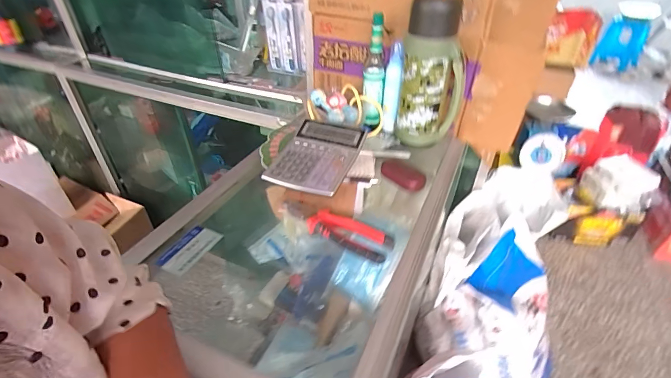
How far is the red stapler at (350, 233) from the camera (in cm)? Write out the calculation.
Opposite edges: (311, 215), (390, 252)
Actual size ≈ 13.0 cm
Size in pixels = √((390 − 311)² + (252 − 215)²) = 87 px
Focal length ≈ 350 px
Depth = focal length × actual size / size in pixels = 350 × 13.0 / 87 = 52.3 cm
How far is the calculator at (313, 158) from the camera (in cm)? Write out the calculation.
Opposite edges: (279, 150), (347, 176)
Actual size ≈ 13.6 cm
Size in pixels = √((347 − 279)² + (176 − 150)²) = 73 px
Depth = focal length × actual size / size in pixels = 350 × 13.6 / 73 = 65.2 cm
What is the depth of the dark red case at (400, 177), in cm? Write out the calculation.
Opposite edges: (382, 163), (424, 186)
Actual size ≈ 8.7 cm
Size in pixels = √((424 − 382)² + (186 − 163)²) = 48 px
Depth = focal length × actual size / size in pixels = 350 × 8.7 / 48 = 63.4 cm
